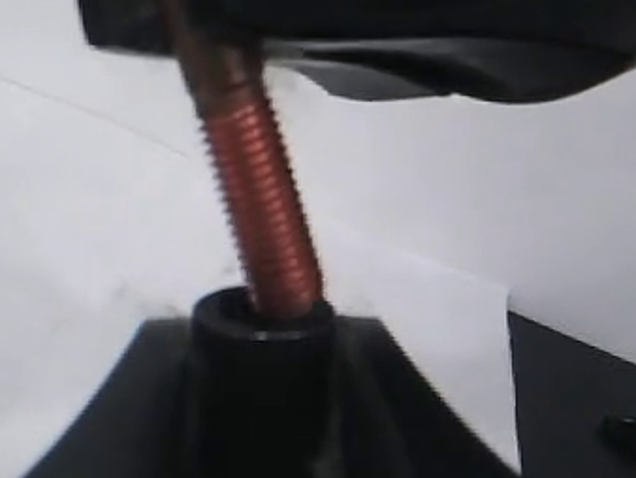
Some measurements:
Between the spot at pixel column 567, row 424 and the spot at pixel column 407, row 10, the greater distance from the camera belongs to the spot at pixel column 567, row 424.
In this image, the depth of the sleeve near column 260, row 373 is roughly 10.5 cm.
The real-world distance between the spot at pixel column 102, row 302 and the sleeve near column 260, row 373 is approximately 47.0 cm.
